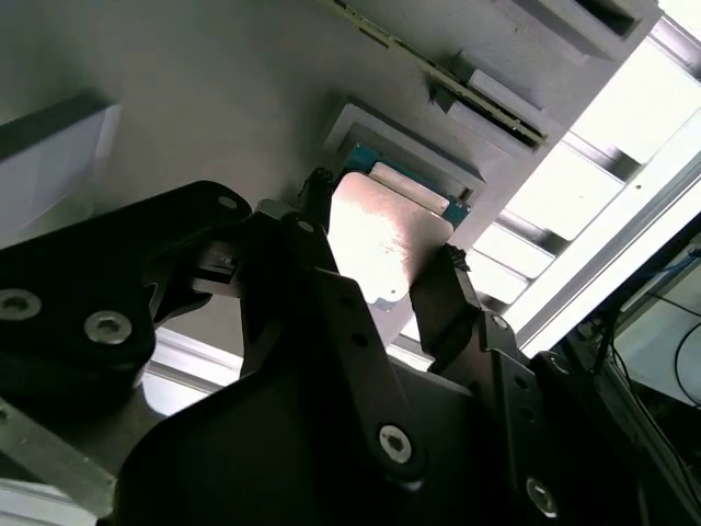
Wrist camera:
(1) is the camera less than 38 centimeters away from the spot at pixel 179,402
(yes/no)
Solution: Yes.
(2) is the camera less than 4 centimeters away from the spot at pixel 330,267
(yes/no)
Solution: No.
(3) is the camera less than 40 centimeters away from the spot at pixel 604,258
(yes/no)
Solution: Yes.
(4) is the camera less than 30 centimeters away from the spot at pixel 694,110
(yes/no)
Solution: Yes.
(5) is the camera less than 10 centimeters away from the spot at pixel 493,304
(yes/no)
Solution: No.
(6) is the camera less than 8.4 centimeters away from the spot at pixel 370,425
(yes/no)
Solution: Yes.
